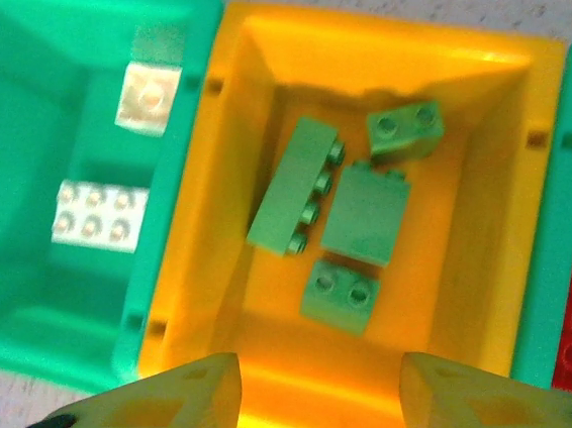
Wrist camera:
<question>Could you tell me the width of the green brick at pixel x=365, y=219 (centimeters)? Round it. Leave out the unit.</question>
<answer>3</answer>
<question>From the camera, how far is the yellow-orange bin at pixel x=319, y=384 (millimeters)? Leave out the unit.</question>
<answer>199</answer>
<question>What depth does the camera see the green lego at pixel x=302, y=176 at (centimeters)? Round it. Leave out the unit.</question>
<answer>18</answer>
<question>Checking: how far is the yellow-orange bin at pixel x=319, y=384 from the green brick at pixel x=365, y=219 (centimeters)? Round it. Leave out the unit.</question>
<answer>9</answer>
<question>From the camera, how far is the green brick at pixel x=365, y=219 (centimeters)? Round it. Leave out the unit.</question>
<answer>17</answer>
